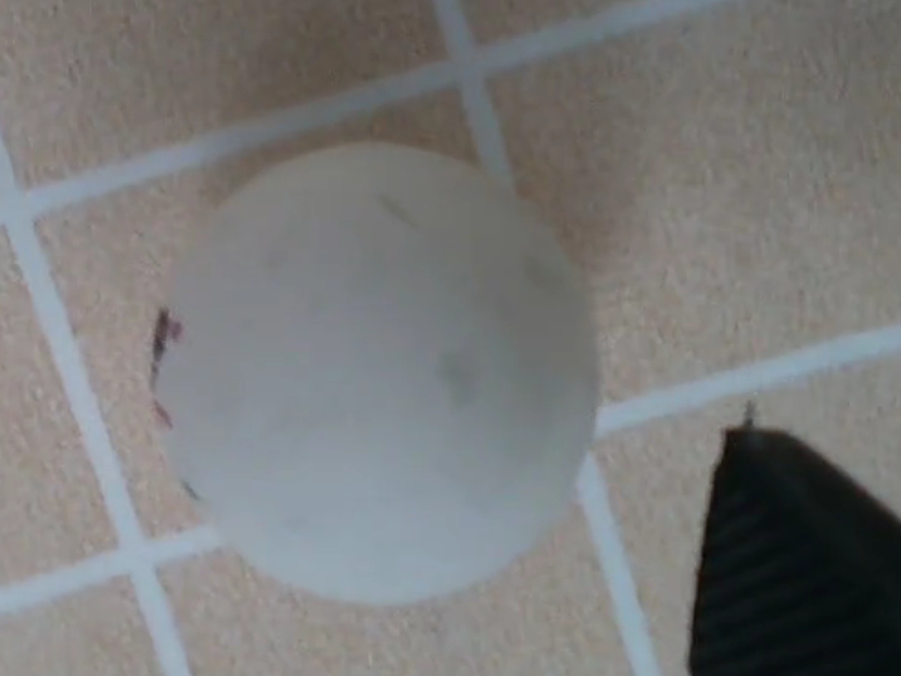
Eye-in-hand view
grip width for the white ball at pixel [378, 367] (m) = 0.04
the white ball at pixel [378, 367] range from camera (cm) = 13
